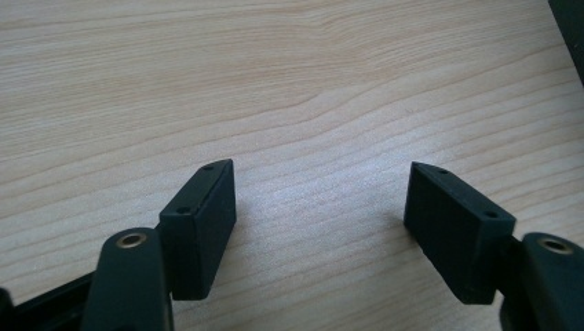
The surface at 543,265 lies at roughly 52 millimetres from the camera.
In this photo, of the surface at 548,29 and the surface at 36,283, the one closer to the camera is the surface at 36,283.
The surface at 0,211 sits 109 millimetres from the camera.
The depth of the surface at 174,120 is 130 millimetres.
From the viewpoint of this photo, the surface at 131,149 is 123 millimetres away.
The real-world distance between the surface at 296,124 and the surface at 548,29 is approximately 156 millimetres.
